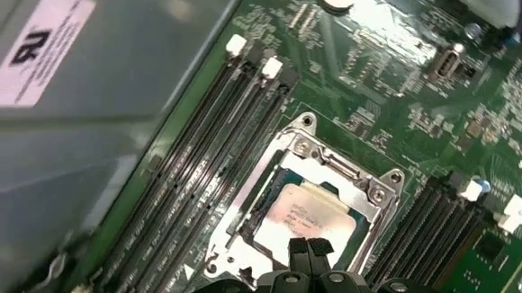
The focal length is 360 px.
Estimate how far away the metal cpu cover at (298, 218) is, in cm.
19.0
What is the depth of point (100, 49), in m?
0.100
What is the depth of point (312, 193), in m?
0.183
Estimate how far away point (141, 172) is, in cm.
18.8
